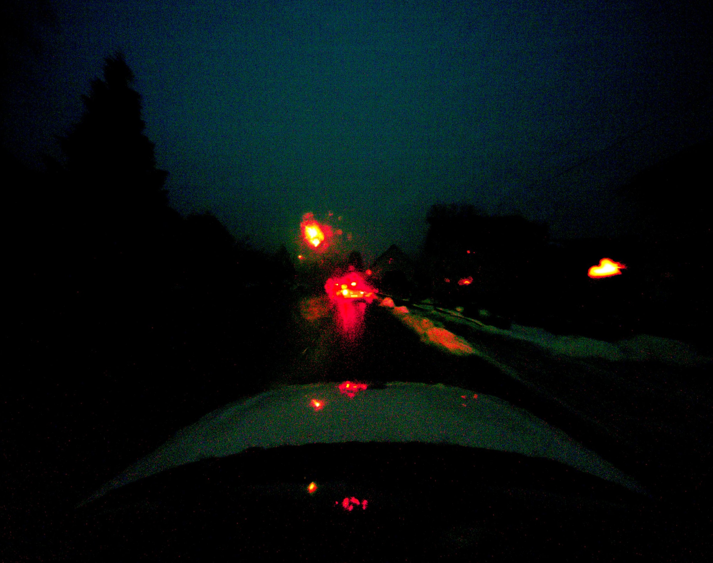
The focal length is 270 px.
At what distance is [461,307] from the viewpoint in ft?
38.0

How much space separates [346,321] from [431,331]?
4.11 metres

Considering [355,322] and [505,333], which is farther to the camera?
[355,322]

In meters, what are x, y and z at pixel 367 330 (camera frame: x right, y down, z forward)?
(0.19, 1.55, 8.32)

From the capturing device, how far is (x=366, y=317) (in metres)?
11.4

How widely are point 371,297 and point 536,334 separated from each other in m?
16.8

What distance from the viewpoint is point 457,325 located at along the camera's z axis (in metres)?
9.00

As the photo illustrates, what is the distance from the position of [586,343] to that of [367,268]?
34725 millimetres

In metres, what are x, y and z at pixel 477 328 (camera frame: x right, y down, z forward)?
(3.66, 1.50, 8.43)

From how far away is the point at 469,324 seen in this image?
9024 mm

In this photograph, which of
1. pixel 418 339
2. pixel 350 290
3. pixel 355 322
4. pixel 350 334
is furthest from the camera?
pixel 350 290

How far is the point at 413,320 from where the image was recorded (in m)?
9.09

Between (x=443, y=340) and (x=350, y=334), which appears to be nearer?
(x=443, y=340)

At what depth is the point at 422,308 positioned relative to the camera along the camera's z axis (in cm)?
1471

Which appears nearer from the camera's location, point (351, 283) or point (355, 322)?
point (355, 322)

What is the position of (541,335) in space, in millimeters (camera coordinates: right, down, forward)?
(5183, 1577, 7698)

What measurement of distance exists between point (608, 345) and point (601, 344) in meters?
0.10

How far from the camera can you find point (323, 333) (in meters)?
7.86

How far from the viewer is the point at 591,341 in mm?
5467

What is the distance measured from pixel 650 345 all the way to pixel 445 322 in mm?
5415

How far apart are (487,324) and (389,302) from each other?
8.68 meters

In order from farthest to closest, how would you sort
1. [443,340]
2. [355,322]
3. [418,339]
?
[355,322], [418,339], [443,340]

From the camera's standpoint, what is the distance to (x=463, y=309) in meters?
10.8
